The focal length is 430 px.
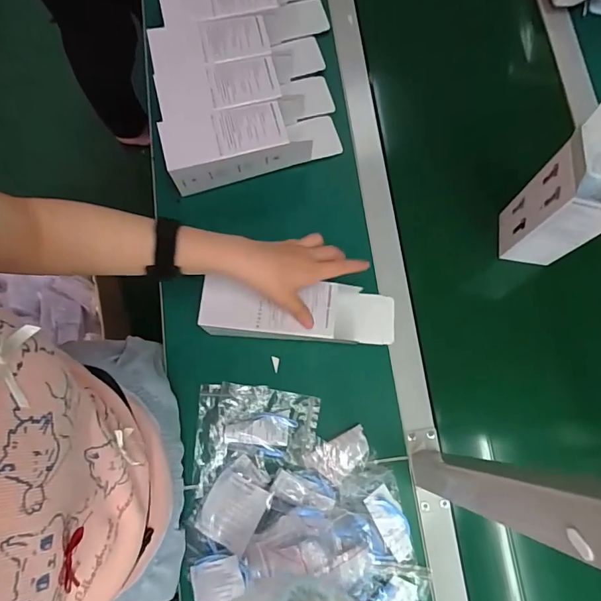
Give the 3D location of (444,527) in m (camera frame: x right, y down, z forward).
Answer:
(0.176, 0.279, 0.504)

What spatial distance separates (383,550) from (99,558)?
32.1cm

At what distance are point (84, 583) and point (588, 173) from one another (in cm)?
60.1

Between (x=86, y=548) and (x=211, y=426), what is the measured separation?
0.244 meters

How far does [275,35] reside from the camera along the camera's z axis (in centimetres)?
67.7

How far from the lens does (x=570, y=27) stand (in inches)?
29.48

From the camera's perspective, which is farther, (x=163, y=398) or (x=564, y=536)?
(x=163, y=398)

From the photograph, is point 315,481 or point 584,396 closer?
point 315,481

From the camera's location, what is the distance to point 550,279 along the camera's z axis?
758 mm

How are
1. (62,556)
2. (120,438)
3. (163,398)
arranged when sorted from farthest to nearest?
(163,398) > (120,438) > (62,556)

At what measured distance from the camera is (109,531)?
12.46 inches

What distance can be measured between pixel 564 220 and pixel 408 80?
0.703 m

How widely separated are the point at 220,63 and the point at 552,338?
69.3 centimetres

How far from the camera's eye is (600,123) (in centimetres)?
45.3

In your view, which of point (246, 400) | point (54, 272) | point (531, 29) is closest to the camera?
point (54, 272)

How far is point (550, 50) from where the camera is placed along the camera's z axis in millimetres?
796

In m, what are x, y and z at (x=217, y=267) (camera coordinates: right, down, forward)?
(-0.085, -0.032, 0.443)

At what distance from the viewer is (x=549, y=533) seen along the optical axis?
0.252 m

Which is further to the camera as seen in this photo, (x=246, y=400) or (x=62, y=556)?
(x=246, y=400)

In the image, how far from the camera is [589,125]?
18.06 inches

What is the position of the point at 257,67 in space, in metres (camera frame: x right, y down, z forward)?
(-0.059, -0.316, 0.619)

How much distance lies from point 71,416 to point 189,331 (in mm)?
317

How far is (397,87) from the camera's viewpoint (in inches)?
42.97
